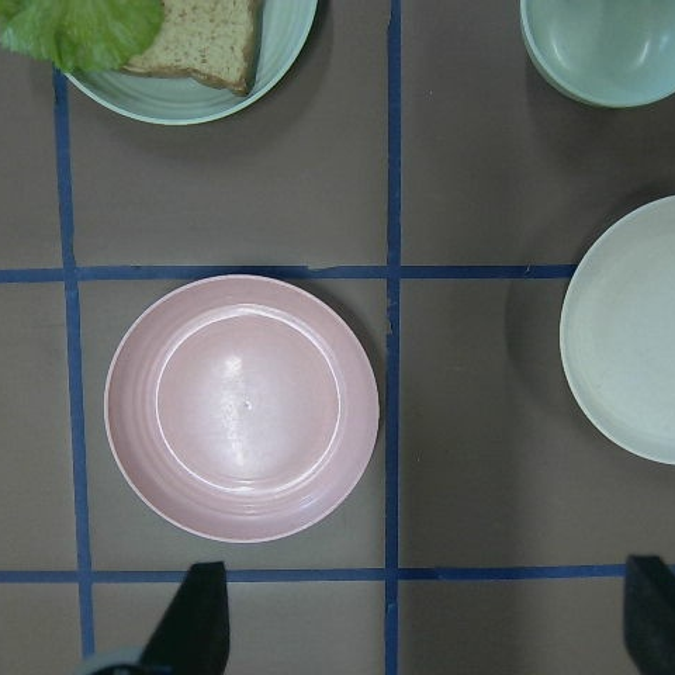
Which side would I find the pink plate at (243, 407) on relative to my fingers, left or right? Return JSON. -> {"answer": "left"}
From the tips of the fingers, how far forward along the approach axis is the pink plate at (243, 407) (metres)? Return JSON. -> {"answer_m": 0.337}
